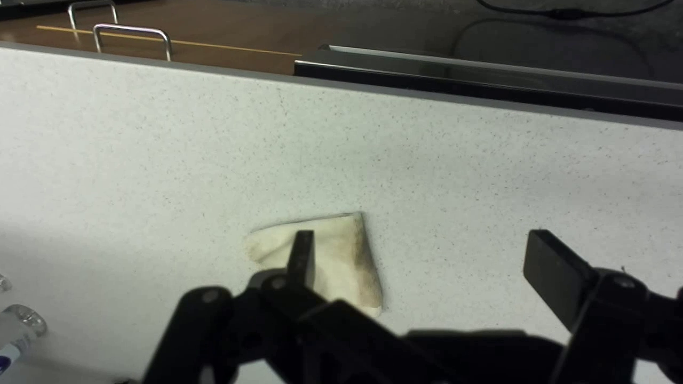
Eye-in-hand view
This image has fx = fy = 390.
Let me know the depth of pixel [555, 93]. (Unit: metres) Maybe 0.399 m.
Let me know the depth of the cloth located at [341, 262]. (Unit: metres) Maybe 0.467 m.
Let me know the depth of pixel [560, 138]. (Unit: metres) Maybe 0.366 m.
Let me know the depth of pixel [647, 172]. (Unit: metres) Maybe 0.368 m.
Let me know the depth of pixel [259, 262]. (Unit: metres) Maybe 0.476 m.
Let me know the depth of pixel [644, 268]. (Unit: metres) Maybe 0.419 m.
